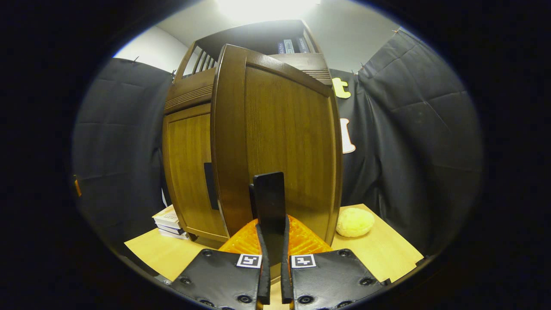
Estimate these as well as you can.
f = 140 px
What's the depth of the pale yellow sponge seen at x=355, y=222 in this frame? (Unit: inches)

Roughly 17.8 in from the viewpoint.

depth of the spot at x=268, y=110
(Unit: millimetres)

The spot at x=268, y=110 sits about 174 mm away.

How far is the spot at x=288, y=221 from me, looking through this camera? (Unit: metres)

I'd estimate 0.120 m.

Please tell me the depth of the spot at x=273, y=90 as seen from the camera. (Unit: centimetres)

17.7 cm.

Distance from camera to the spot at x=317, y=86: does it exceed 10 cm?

yes

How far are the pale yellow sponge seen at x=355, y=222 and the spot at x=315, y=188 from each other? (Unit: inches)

Roughly 15.6 in in a straight line.

